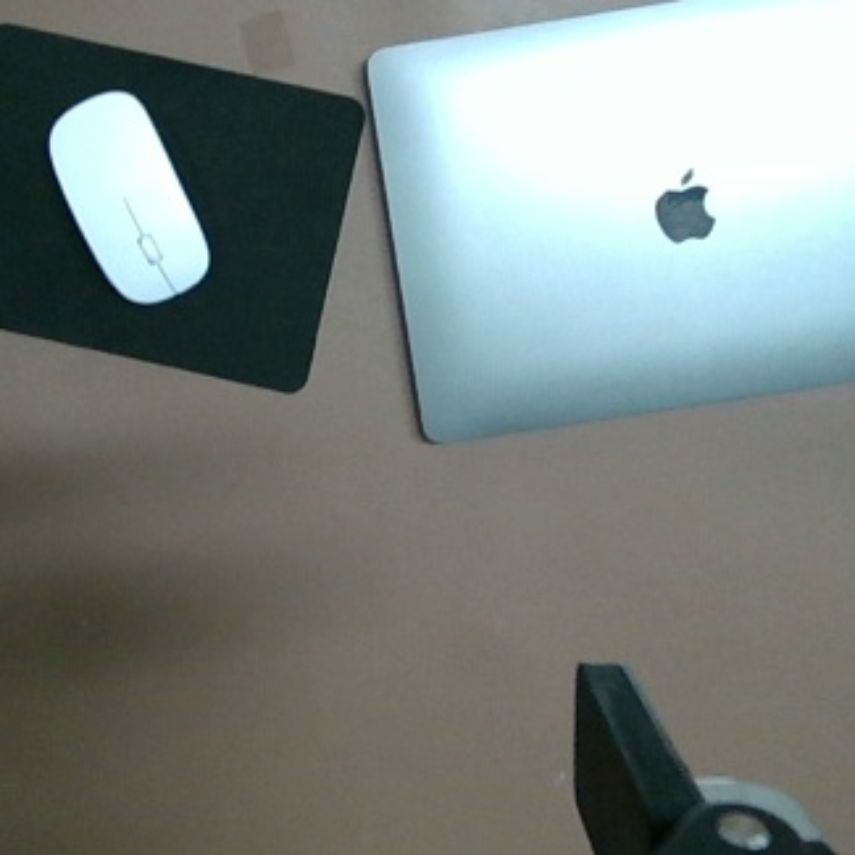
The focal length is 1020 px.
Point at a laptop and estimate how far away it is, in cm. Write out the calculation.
Pixel: (701, 201)
Opposite edges: (653, 7), (714, 400)
Size in pixels = sqrt((714 - 653)^2 + (400 - 7)^2) = 398 px
Actual size ≈ 20.9 cm
Distance from the camera = focal length * actual size / size in pixels = 1020 * 20.9 / 398 = 53.6 cm
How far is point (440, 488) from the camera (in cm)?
55.4
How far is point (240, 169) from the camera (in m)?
0.54
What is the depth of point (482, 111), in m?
0.53
